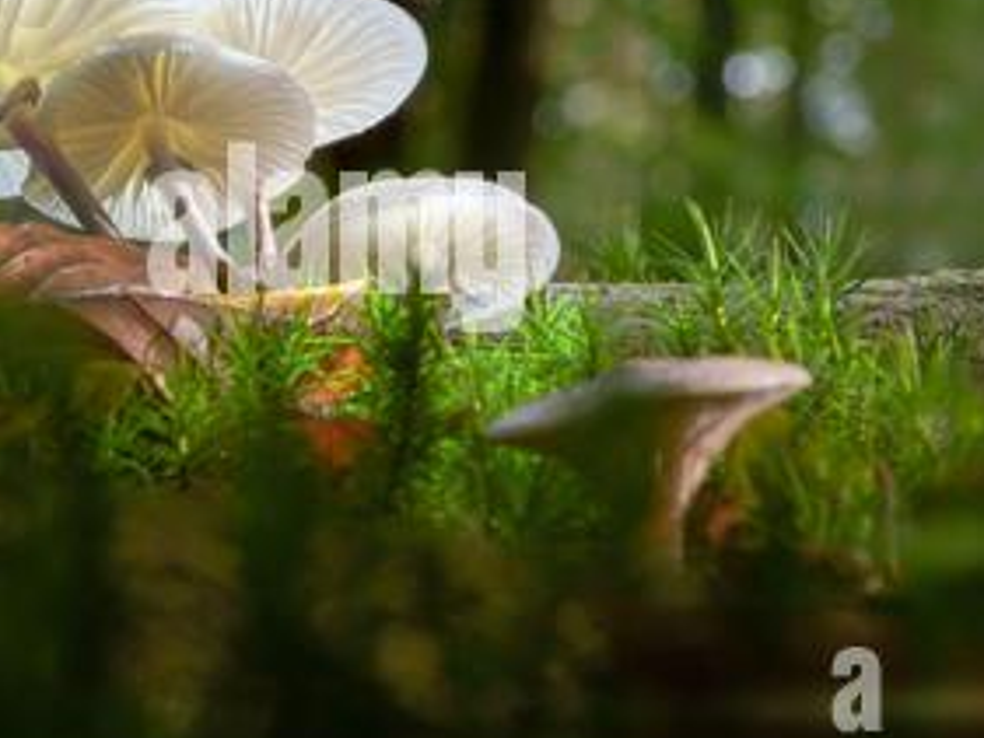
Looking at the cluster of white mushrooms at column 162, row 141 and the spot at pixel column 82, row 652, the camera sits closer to the spot at pixel column 82, row 652.
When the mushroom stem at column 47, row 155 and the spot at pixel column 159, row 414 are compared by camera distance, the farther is the mushroom stem at column 47, row 155.
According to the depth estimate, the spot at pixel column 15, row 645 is 221mm from the camera.
